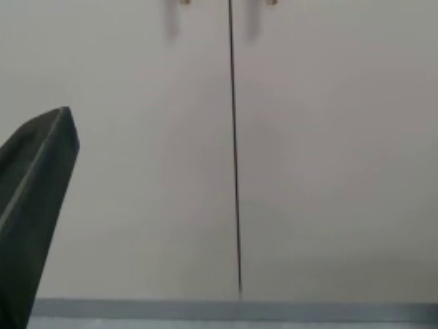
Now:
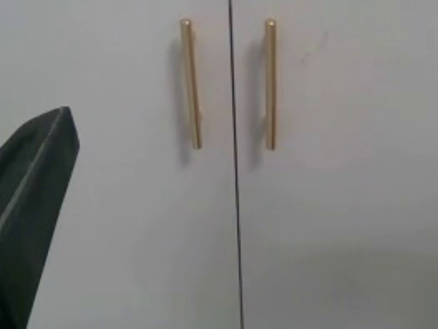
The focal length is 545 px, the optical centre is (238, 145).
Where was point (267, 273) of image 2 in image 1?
[267, 179]
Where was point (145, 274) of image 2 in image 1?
[129, 182]
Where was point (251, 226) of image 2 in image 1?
[249, 118]
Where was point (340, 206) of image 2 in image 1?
[351, 91]
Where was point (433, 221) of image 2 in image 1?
out of view
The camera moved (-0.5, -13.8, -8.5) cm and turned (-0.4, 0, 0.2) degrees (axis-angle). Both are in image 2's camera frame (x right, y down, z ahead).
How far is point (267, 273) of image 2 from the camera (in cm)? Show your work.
Match in image 1: (267, 179)
Lens distortion: small
With the camera's turn undone = (267, 179) rotated by (0.4, 0, -0.2) degrees = (267, 175)
Shift in y = 175 - 273 = -98 px
Pixels from centre = 175 - 145 = 30 px
Depth = (focal length · move down - pixels from centre · move ahead) / shift = (545 · (-13.8) - 30 · (-8.5)) / (-98) = (-7521 - (-255)) / (-98) = -7266 / (-98) = 74.1 cm
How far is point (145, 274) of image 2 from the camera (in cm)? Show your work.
Match in image 1: (129, 182)
Lens distortion: small
With the camera's turn undone = (129, 182) rotated by (0.4, 0, -0.2) degrees = (129, 179)
Shift in y = 179 - 274 = -95 px
Pixels from centre = 179 - 145 = 34 px
Depth = (focal length · move down - pixels from centre · move ahead) / shift = (545 · (-13.8) - 34 · (-8.5)) / (-95) = (-7521 - (-289)) / (-95) = -7232 / (-95) = 76.1 cm
